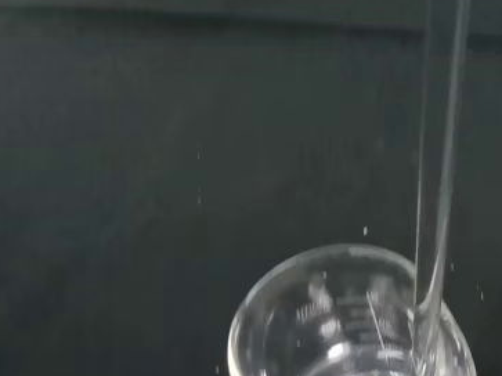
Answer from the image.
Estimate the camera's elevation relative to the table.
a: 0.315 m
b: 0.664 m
a: 0.315 m
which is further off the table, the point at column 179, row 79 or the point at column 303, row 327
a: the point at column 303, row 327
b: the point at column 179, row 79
a: the point at column 303, row 327
